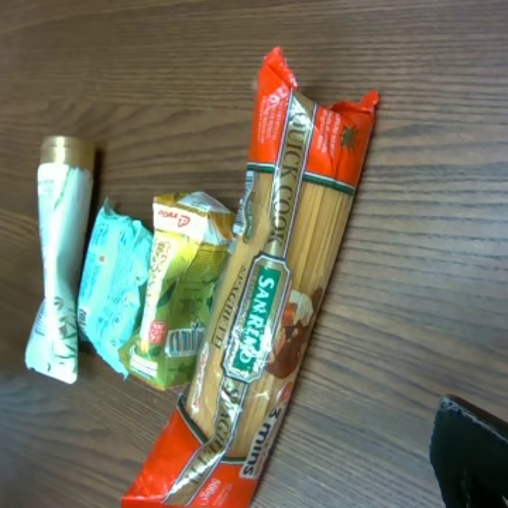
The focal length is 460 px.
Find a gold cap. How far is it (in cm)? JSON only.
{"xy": [68, 150], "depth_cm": 39.8}
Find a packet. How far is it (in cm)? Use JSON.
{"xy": [191, 219], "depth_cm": 30.6}
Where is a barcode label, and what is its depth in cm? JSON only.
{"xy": [185, 339], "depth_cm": 32.5}
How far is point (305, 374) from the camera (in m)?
0.31
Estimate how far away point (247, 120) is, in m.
0.35
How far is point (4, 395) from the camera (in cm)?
48.2
